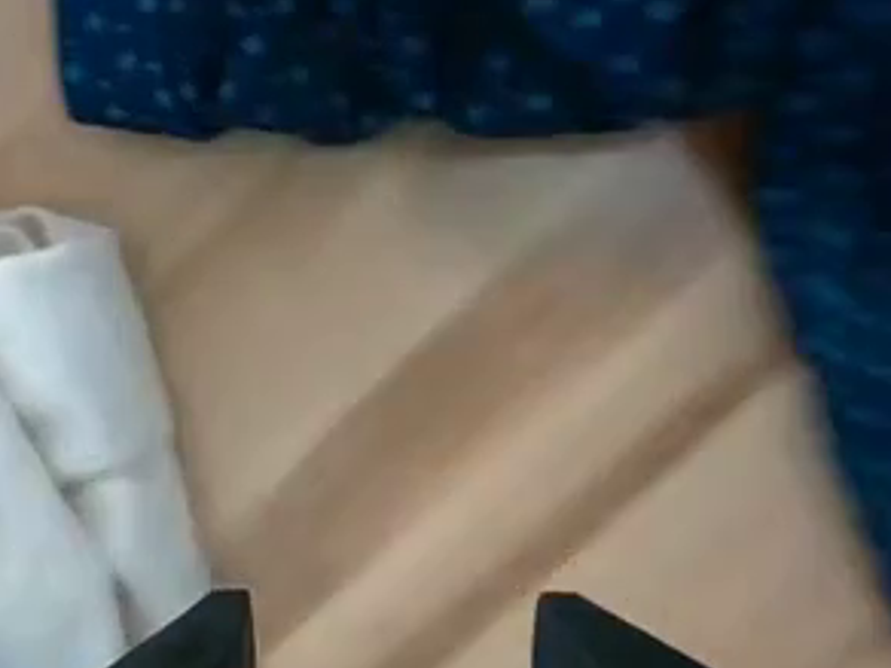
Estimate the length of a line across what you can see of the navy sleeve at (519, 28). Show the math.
Actual span ≈ 21.0 cm
Opposite edges: (59, 28), (788, 28)
Span in pixels = 788 − 59 = 729 px
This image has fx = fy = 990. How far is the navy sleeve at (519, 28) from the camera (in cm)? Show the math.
Distance = focal length × actual span / span in pixels = 990 × 21.0 / 729 = 28.5 cm
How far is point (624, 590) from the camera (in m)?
0.332
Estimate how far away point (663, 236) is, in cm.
31.1
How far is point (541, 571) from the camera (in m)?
0.330
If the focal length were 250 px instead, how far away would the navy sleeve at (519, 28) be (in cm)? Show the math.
Distance = focal length × actual span / span in pixels = 250 × 21.0 / 729 = 7.2 cm
